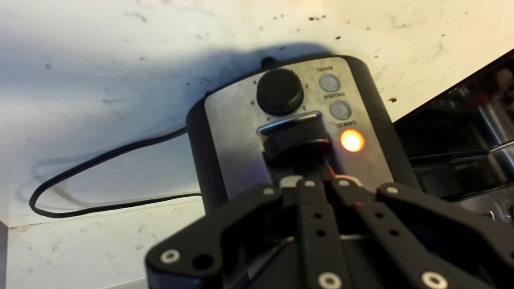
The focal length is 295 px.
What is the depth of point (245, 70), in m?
0.217
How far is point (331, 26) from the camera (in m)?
0.197
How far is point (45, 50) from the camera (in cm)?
15.7
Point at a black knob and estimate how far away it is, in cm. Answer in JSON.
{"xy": [279, 92], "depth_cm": 15.5}
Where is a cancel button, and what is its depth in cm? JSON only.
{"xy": [352, 141], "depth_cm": 15.7}
